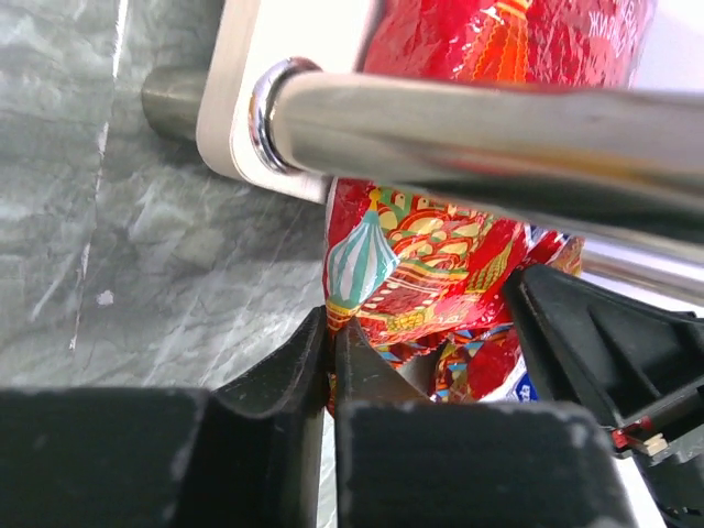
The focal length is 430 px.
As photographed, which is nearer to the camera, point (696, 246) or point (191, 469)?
point (191, 469)

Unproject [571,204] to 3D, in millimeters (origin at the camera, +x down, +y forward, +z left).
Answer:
(-10, 71, -37)

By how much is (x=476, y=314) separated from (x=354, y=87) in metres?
0.153

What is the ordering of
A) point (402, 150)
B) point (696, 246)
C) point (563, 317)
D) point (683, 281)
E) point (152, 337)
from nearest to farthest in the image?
point (696, 246) < point (402, 150) < point (152, 337) < point (563, 317) < point (683, 281)

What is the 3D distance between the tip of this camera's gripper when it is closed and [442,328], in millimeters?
76

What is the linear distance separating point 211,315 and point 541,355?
0.168 metres

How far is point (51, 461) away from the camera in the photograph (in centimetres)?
3.1

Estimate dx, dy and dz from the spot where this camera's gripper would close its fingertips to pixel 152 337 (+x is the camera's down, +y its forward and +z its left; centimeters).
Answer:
(1.1, 2.6, 7.5)

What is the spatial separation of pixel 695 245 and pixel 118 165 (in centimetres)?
15.7

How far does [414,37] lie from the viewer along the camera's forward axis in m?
0.113

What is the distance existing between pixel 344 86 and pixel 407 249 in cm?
5.3

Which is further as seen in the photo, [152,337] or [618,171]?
[152,337]

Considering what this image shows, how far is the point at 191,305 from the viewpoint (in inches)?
7.32

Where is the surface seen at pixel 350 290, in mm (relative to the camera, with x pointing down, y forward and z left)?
(7, 123, 0)

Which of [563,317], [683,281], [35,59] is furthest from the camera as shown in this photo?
[683,281]

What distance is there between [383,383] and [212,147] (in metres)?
0.071

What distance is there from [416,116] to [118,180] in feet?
0.367

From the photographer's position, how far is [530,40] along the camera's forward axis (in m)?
0.117

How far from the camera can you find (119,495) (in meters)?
0.029

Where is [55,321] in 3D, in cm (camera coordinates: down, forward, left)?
(1.9, 14.5, 10.0)

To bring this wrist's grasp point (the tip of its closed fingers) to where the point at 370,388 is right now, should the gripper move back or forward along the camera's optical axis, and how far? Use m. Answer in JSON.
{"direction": "back", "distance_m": 0.069}

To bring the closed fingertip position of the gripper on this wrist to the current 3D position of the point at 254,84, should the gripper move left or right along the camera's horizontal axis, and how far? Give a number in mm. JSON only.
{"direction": "left", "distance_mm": 17}

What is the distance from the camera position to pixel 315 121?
0.100 meters

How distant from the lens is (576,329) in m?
0.205

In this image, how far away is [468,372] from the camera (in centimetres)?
34.4

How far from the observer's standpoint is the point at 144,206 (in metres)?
0.157

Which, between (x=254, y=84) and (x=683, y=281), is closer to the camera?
(x=254, y=84)
